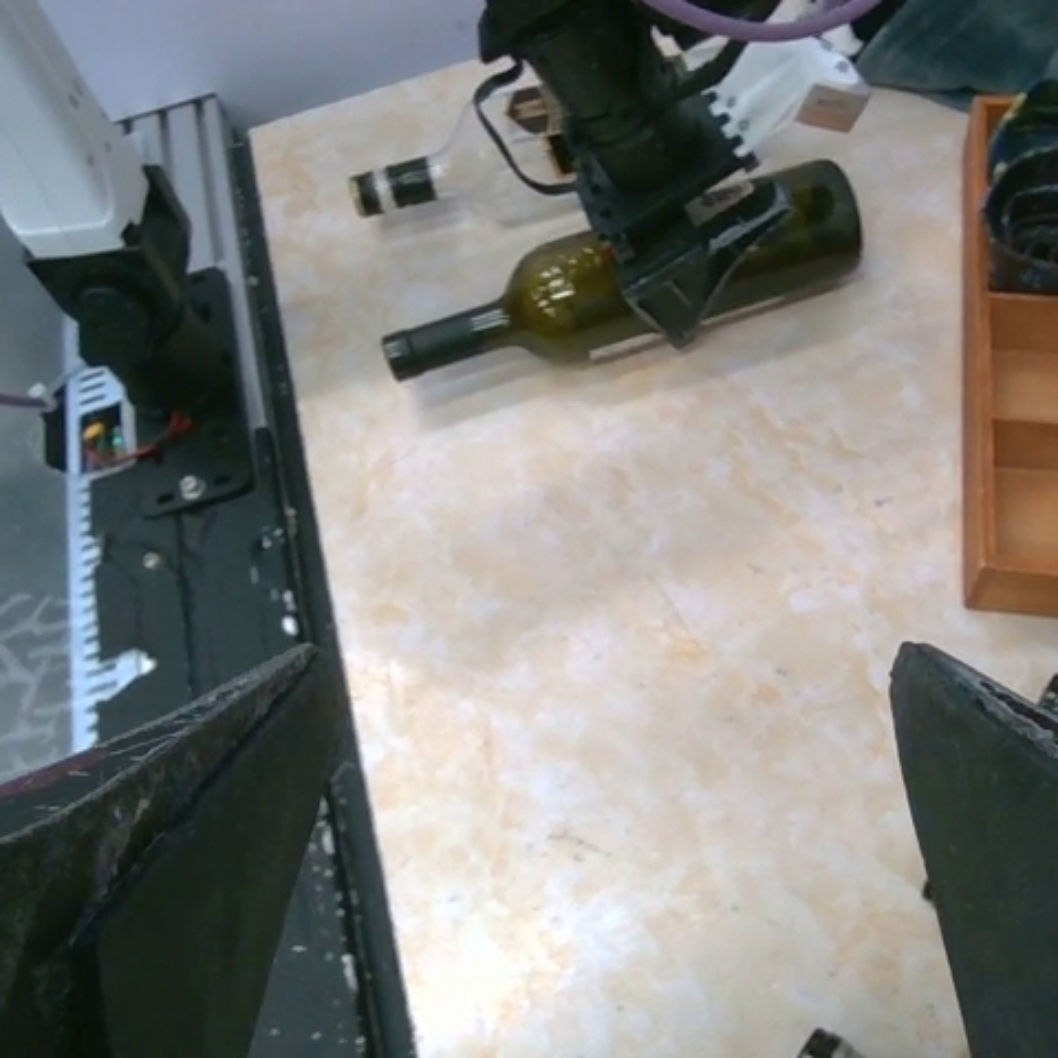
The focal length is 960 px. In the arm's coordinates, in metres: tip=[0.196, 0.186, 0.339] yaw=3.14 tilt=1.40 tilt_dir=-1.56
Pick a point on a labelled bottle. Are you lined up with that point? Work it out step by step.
Labelled bottle: at (565, 318)
Where the gripper would land if lowered vertically: (684, 948)
Gap right in the picture ~ -0.059 m
Gap up in the picture ~ 0.339 m
Picture right, in the arm's axes = (cos(yaw), sin(yaw)) = (cos(3.14), sin(3.14)) = (-1.000, 0.002)
Picture up, in the arm's axes = (-sin(yaw), cos(yaw)) = (-0.002, -1.000)
Move = gap right * picture right + gap up * picture up = -0.059 * (-1.000, 0.002) + 0.339 * (-0.002, -1.000) = (0.058, -0.339) m
New position = tip + move = (0.196, 0.186) + (0.058, -0.339) = (0.254, -0.153) m
Length of the move = sqrt(0.058**2 + (-0.339)**2) = 0.344 m
Lined up (within 0.02 m)? 0.344 >= 0.02, so no
